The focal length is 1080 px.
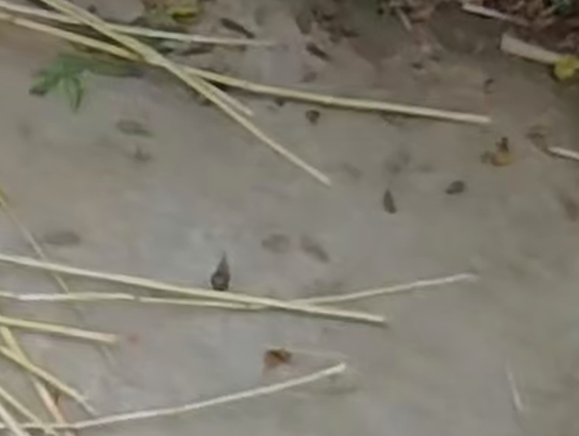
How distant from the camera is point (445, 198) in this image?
117.2cm

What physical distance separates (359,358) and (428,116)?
349mm

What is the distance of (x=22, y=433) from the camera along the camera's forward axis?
3.024 ft

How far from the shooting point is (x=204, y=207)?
44.16 inches

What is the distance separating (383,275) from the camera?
1088 millimetres

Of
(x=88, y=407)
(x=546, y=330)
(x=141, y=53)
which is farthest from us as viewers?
(x=141, y=53)

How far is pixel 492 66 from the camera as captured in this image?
131.6 centimetres

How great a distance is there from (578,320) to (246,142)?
1.284 feet

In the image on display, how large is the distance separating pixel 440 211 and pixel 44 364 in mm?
441

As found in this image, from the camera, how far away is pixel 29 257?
104.4 centimetres

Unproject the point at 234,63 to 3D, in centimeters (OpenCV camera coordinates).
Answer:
(-6.6, -18.4, 127.6)

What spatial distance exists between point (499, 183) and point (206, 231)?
334 mm

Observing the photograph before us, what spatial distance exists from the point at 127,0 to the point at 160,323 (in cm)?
48.4

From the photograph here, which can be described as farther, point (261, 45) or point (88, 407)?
point (261, 45)

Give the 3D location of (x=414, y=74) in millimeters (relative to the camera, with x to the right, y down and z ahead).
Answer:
(149, -171, 1290)

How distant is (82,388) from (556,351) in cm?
45.0

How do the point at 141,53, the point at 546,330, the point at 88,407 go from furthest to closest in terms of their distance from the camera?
1. the point at 141,53
2. the point at 546,330
3. the point at 88,407

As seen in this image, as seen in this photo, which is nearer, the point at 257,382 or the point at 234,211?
the point at 257,382

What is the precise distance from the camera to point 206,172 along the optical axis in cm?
115.3

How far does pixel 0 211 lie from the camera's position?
3.543 feet

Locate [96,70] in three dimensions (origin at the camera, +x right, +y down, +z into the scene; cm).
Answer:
(-22.3, -17.0, 122.8)

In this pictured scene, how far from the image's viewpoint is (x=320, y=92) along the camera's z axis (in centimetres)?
124.4

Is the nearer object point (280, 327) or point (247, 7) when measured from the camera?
point (280, 327)
